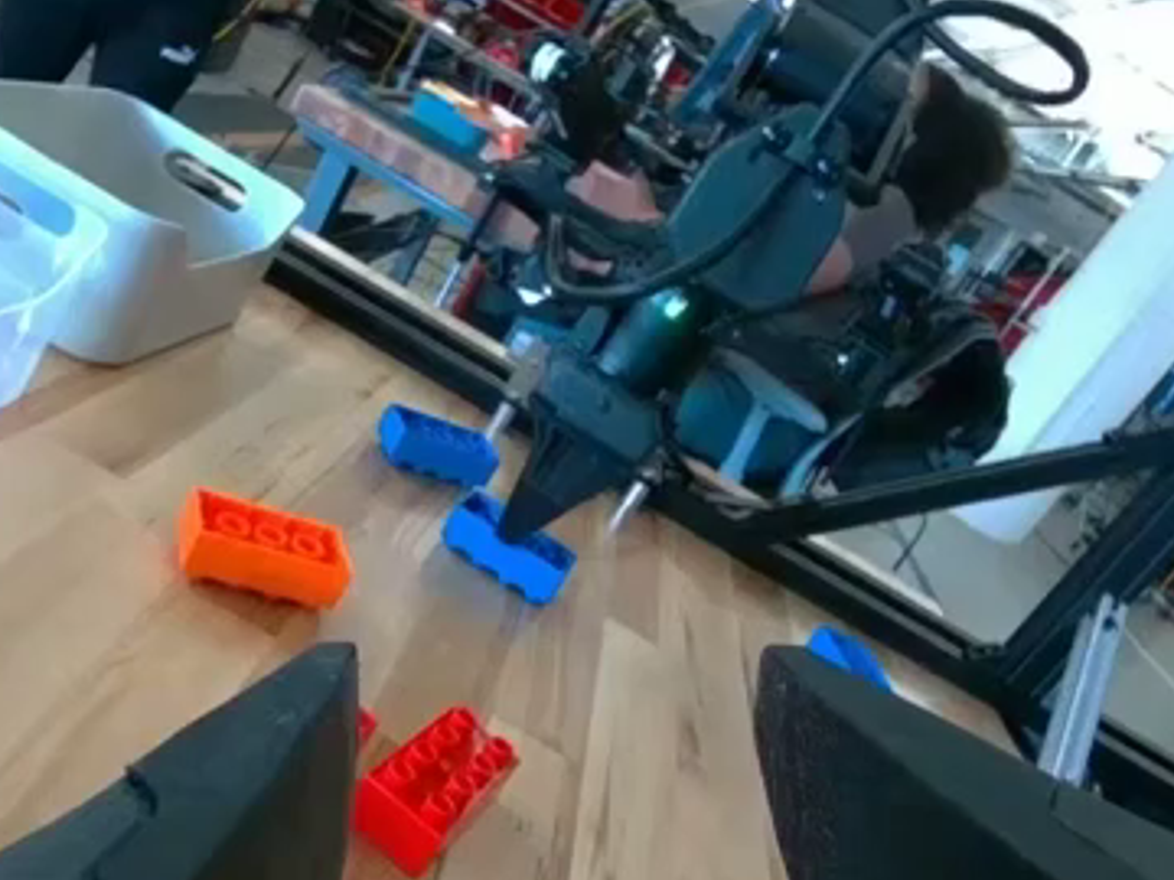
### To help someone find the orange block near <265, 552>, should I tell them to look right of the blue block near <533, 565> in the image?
No

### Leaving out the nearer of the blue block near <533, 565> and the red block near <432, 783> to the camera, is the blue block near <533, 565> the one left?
Yes

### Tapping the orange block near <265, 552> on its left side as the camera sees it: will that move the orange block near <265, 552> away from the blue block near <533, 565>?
No

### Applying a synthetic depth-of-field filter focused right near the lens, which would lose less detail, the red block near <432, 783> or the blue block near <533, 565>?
The red block

